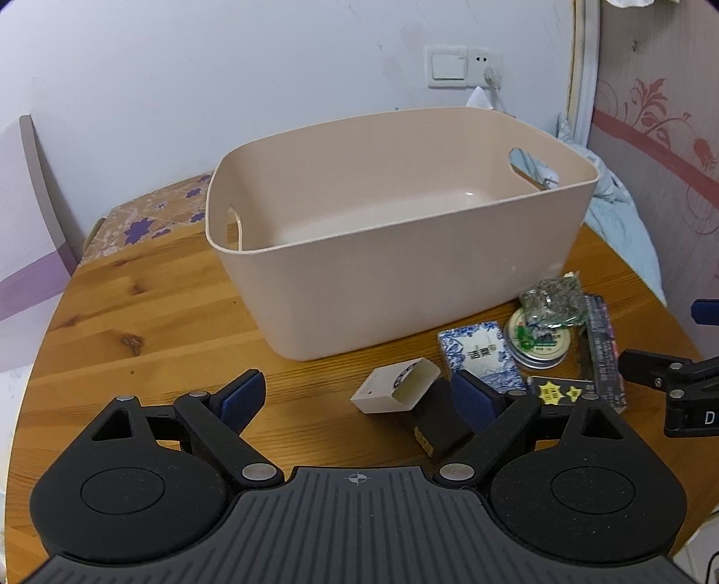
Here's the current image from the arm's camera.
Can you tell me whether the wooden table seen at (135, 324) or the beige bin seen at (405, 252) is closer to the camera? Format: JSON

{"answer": "beige bin"}

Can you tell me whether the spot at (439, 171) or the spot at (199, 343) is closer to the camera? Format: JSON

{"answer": "spot at (199, 343)"}

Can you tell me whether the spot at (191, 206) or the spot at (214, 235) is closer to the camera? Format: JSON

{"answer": "spot at (214, 235)"}

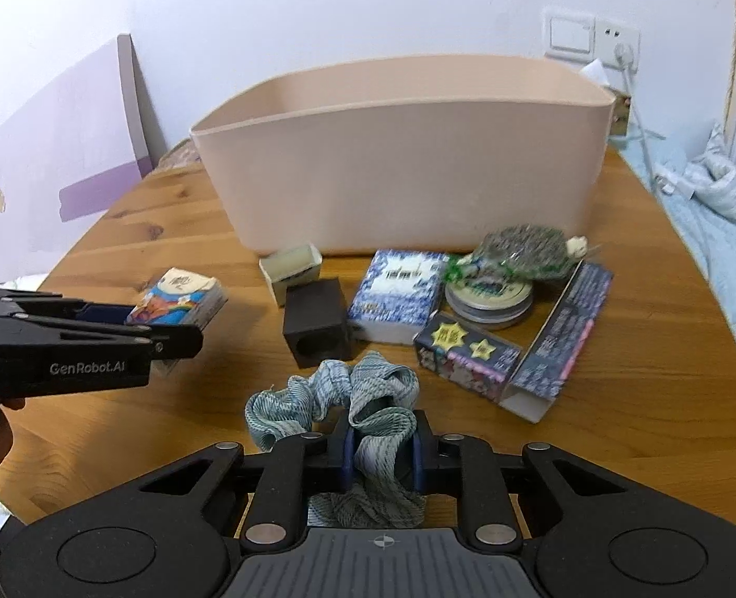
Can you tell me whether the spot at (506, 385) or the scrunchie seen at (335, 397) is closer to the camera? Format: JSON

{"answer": "scrunchie seen at (335, 397)"}

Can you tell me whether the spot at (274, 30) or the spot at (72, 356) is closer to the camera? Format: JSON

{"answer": "spot at (72, 356)"}

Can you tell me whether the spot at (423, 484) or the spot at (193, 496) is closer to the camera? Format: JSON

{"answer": "spot at (193, 496)"}

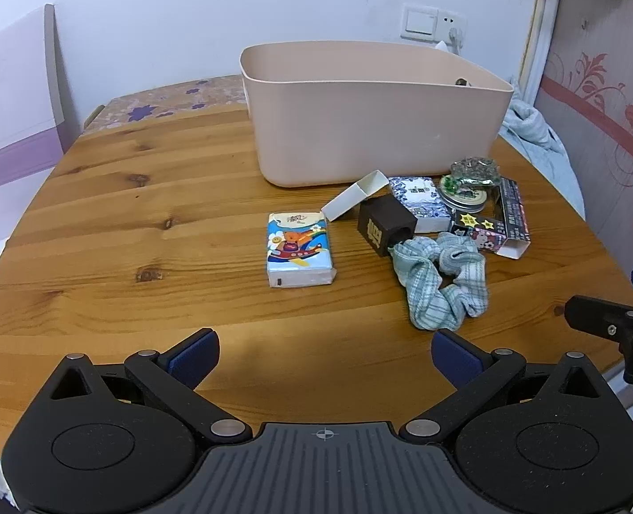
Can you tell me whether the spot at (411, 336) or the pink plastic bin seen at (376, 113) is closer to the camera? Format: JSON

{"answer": "spot at (411, 336)"}

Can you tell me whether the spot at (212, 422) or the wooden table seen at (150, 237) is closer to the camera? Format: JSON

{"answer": "spot at (212, 422)"}

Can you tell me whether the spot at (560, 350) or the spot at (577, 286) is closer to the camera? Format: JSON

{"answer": "spot at (560, 350)"}

